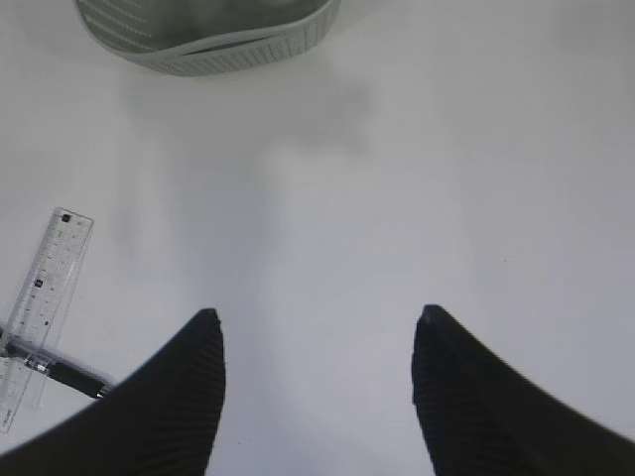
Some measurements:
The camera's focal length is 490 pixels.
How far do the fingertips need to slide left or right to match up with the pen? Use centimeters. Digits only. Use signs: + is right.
-17.4
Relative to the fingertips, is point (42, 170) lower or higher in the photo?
higher
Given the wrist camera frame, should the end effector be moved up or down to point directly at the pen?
down
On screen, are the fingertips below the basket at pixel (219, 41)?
yes
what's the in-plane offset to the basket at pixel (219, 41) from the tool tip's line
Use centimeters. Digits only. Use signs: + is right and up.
-4.4, 5.3
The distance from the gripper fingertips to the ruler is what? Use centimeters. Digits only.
30.7
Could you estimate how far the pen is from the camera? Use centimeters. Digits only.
35.0
